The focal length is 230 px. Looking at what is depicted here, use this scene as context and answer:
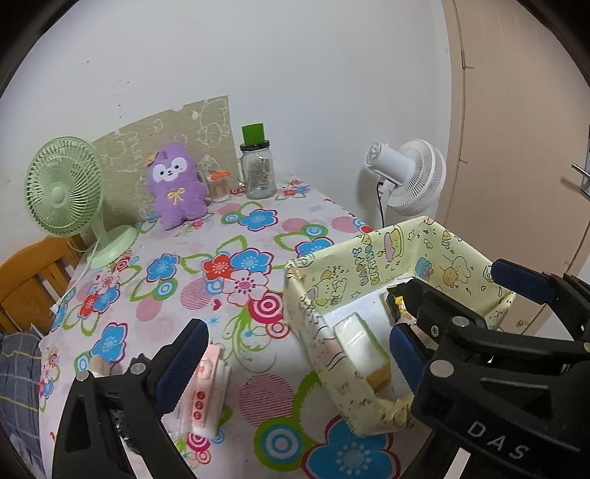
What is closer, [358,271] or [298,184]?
[358,271]

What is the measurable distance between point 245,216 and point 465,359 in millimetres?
482

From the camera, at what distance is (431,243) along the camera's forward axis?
9.69 inches

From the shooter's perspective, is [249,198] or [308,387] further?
[249,198]

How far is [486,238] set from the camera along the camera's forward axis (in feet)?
2.76

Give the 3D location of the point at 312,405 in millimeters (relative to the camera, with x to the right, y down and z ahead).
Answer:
(14, 141, 184)

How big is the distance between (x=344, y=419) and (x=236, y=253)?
30.3cm

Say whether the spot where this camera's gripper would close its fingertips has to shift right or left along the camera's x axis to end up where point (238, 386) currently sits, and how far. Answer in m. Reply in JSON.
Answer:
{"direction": "left", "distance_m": 0.061}

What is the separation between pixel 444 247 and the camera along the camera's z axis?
0.743 ft

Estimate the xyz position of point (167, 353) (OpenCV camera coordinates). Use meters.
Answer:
(-0.054, 0.040, 0.076)

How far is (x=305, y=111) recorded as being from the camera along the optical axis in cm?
59.3

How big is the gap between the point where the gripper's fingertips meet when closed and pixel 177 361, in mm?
73

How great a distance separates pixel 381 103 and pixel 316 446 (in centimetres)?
95.4

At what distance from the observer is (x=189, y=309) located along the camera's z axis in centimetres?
28.8

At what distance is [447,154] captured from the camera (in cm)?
90.6

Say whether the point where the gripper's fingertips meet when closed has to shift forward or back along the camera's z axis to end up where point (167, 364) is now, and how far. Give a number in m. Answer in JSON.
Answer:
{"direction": "back", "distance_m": 0.060}

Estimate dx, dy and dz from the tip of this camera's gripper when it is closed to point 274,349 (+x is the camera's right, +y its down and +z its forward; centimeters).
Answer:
(-2.5, 6.7, 10.7)

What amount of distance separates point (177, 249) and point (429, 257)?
433 mm

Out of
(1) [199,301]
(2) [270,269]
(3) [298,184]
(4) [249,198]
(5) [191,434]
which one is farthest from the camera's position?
(3) [298,184]

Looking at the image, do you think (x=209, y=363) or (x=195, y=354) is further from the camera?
(x=209, y=363)

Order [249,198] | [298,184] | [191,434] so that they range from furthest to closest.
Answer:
[298,184] → [249,198] → [191,434]

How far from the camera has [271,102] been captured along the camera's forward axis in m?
0.54

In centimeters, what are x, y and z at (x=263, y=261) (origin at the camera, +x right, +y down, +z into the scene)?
(-5.4, 0.6, 35.9)

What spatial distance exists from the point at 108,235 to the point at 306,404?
607 mm

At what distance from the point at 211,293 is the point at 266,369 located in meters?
0.15

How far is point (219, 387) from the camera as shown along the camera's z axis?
0.19 m

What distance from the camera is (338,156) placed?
2.396 ft
